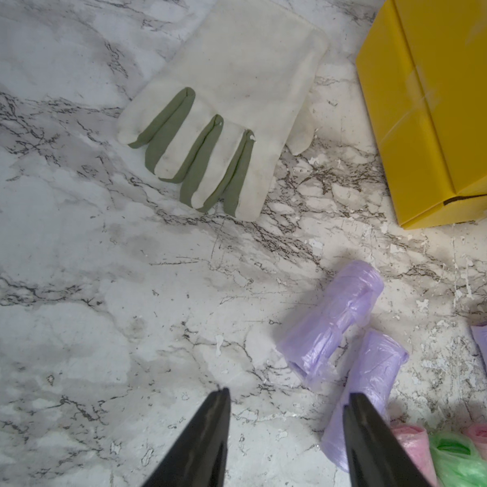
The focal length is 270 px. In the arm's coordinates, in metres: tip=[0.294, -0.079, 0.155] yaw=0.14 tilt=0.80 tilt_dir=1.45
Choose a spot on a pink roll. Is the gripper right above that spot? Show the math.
Pink roll: pixel (411, 435)
Where the gripper would land: (241, 366)
Offset right in the picture ≈ 0.133 m
Offset up in the picture ≈ -0.049 m
Picture right, in the arm's axes = (cos(yaw), sin(yaw)) = (cos(0.14), sin(0.14)) = (0.990, 0.140)
Picture up, in the arm's axes = (-sin(yaw), cos(yaw)) = (-0.140, 0.990)
Move = offset right · picture right + offset up · picture up = 0.133 · (0.990, 0.140) + (-0.049) · (-0.140, 0.990) = (0.139, -0.030) m
Goal = tip + move = (0.294, -0.079) + (0.139, -0.030) = (0.433, -0.109) m
Distance to move = √(0.139² + (-0.030)²) = 0.142 m
Lined up (within 0.02 m)? 0.142 ≥ 0.02, so no
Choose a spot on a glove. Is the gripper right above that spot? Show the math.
Glove: pixel (213, 112)
Where the gripper would land: (241, 366)
Offset right in the picture ≈ -0.036 m
Offset up in the picture ≈ 0.215 m
Picture right, in the arm's axes = (cos(yaw), sin(yaw)) = (cos(0.14), sin(0.14)) = (0.990, 0.140)
Picture up, in the arm's axes = (-sin(yaw), cos(yaw)) = (-0.140, 0.990)
Move = offset right · picture right + offset up · picture up = -0.036 · (0.990, 0.140) + 0.215 · (-0.140, 0.990) = (-0.066, 0.208) m
Goal = tip + move = (0.294, -0.079) + (-0.066, 0.208) = (0.228, 0.129) m
Distance to move = √((-0.066)² + 0.208²) = 0.218 m
Lined up (within 0.02 m)? 0.218 ≥ 0.02, so no
